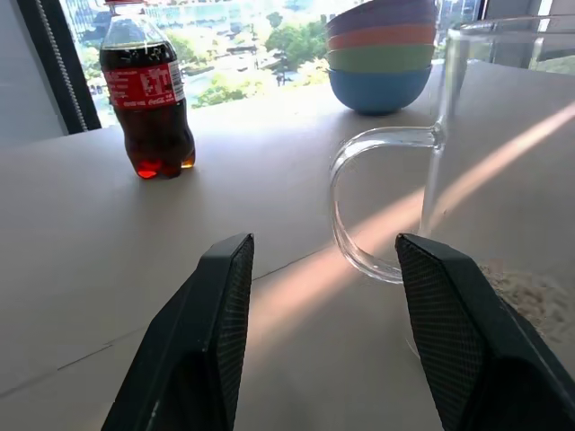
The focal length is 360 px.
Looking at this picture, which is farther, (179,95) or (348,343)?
(179,95)

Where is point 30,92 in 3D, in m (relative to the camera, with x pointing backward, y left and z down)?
(-0.524, 0.387, -0.186)

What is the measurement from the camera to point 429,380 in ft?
0.255

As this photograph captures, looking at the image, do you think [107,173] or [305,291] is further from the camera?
[107,173]

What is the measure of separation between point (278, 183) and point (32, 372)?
18.5 centimetres

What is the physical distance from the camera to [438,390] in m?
0.073

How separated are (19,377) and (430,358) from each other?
6.19 inches

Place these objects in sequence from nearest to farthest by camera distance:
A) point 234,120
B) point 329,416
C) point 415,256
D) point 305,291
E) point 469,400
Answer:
point 469,400
point 415,256
point 329,416
point 305,291
point 234,120

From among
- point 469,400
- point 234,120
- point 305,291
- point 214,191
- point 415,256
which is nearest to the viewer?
point 469,400

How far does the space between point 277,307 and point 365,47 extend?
31.9 centimetres

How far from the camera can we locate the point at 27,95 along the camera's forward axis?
52.3 centimetres

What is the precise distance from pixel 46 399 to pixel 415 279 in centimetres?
14.1

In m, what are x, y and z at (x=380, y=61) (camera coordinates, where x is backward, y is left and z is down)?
(-0.379, -0.100, -0.167)

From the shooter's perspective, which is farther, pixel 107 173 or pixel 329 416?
pixel 107 173

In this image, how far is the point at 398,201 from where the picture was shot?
23.3 cm

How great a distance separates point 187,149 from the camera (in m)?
0.289

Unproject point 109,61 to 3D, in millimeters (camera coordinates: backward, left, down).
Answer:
(-256, 131, -114)

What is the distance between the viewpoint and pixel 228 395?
6.7 cm

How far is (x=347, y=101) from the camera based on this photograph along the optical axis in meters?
0.416

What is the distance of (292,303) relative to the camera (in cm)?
16.5

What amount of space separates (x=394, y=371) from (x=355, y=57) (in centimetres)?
34.6

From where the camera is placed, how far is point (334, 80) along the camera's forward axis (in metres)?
0.420

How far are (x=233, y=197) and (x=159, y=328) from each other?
0.198 m
